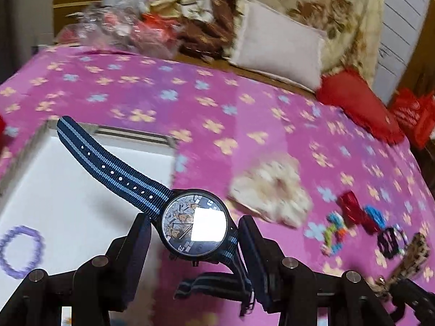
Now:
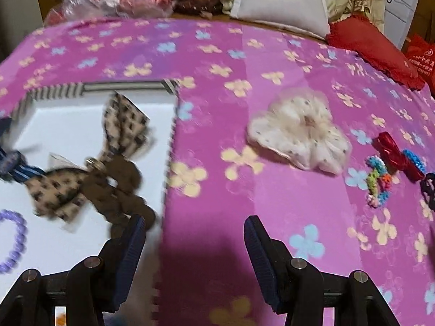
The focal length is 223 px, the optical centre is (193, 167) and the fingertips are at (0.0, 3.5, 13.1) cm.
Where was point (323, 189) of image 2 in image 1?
[284, 238]
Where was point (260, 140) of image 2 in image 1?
[237, 197]
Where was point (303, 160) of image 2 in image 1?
[270, 216]
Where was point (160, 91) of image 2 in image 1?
[163, 144]
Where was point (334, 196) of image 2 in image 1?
[292, 245]
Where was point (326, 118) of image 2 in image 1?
[294, 181]
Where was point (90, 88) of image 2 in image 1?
[103, 130]
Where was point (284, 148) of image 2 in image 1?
[255, 206]
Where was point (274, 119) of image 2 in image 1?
[251, 180]
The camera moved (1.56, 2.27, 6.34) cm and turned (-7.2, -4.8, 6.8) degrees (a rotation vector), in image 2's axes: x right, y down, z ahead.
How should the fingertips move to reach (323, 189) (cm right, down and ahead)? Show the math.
Same point in image 1: (284, 238)
Lens distortion: too large to triangulate
Depth ≈ 20.9 cm
Right of the camera ≈ 13.9 cm
Down from the camera ≈ 2.3 cm
Offset = (right, down, depth) − fingertips = (13.9, 2.3, 20.9) − (0.0, 3.5, 13.1) = (13.9, -1.2, 7.8) cm
Between the fingers? no
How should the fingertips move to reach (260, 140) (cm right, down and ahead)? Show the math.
Same point in image 1: (237, 197)
Lens distortion: too large to triangulate
Depth ≈ 21.4 cm
Right of the camera ≈ 6.6 cm
Down from the camera ≈ -2.7 cm
Offset = (right, down, depth) − fingertips = (6.6, -2.7, 21.4) − (0.0, 3.5, 13.1) = (6.6, -6.2, 8.3) cm
Between the fingers? no
